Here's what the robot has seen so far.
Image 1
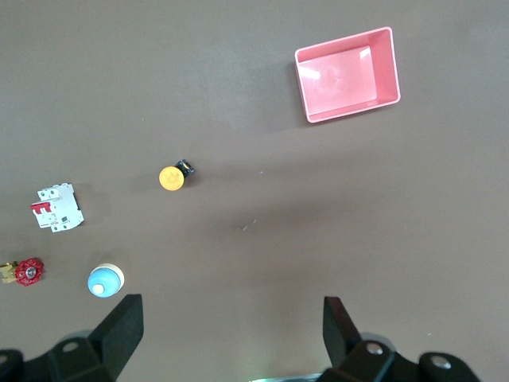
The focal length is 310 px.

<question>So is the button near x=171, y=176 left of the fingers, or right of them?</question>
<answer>Left.</answer>
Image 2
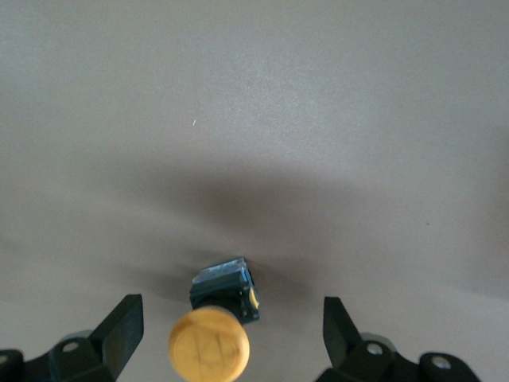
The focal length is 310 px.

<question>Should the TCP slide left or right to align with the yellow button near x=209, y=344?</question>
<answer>Left.</answer>
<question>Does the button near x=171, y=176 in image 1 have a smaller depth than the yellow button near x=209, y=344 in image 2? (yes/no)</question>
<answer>No.</answer>
